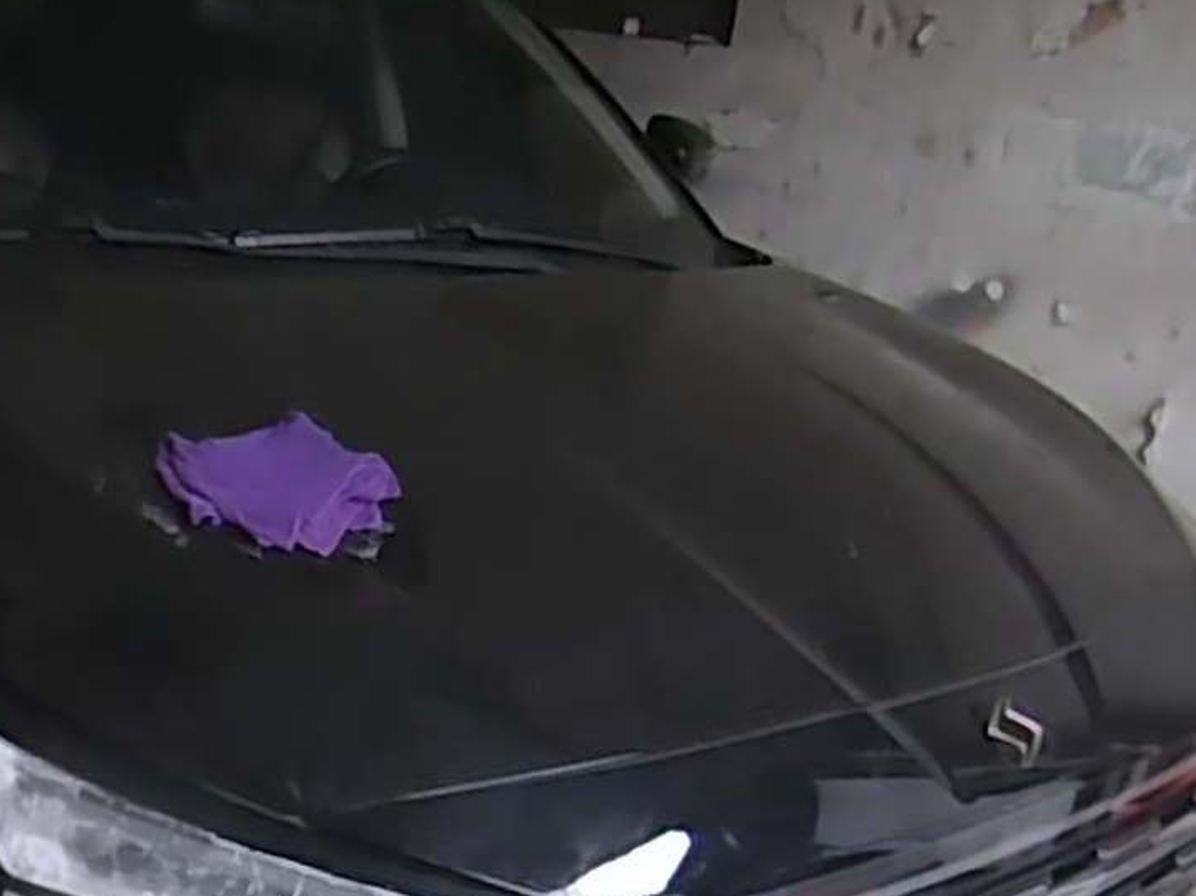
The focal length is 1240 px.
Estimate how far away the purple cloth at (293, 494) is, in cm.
108.5
